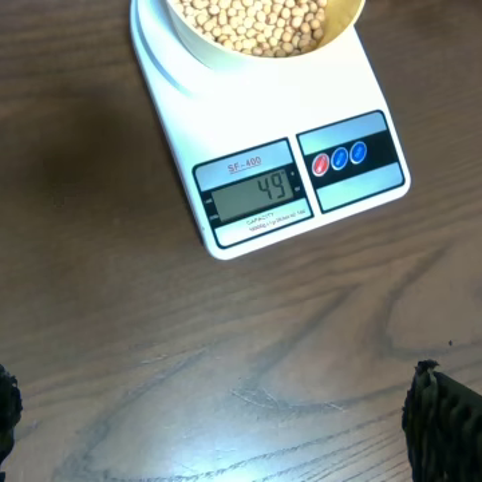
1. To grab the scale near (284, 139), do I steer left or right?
right
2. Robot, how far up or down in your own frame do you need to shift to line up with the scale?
0.7 centimeters up
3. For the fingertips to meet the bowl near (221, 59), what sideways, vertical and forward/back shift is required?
0.2 centimeters right, then 5.7 centimeters up, then 18.4 centimeters forward
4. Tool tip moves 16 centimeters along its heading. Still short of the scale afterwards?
yes
